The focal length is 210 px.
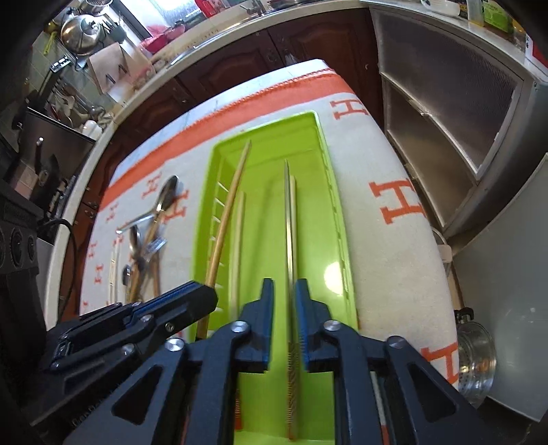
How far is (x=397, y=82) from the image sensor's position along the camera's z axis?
581 mm

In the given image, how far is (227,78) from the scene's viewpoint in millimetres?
726

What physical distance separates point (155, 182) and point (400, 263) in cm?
43.0

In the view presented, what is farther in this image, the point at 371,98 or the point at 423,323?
the point at 371,98

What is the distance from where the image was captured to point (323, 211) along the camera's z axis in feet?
0.661

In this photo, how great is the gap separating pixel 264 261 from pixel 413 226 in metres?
0.145

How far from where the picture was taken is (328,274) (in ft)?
0.575

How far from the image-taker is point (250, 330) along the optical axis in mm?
74

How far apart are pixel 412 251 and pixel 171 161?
0.431 m

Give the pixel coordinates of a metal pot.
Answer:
(476, 359)

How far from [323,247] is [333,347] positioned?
127 mm

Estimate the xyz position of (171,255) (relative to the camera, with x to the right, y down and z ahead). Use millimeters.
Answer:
(-150, 33, 253)

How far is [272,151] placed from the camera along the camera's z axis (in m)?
0.236

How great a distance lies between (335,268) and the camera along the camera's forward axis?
0.175 metres

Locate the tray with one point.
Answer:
(325, 164)

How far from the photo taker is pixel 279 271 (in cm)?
19.3

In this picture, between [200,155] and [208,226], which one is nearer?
[208,226]

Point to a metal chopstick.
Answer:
[288,219]

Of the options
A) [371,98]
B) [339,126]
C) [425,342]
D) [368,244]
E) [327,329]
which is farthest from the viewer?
[371,98]

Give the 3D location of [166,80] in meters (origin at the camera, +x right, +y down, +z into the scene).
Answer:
(-0.533, -0.684, 0.661)
